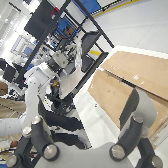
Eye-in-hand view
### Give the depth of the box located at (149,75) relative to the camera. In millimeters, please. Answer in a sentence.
It's roughly 238mm from the lens.

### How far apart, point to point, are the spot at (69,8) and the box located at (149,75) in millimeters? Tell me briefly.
4335mm or so.

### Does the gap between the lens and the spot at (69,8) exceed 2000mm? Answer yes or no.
yes

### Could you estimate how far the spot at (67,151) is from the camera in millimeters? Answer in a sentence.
The depth is 58mm.

